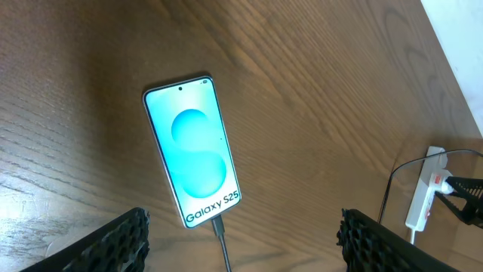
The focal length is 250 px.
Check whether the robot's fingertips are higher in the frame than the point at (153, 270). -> yes
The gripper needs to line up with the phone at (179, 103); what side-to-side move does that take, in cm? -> left by 5.8 centimeters
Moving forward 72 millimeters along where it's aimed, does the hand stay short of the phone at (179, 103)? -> yes
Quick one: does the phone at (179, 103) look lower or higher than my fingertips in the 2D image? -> higher
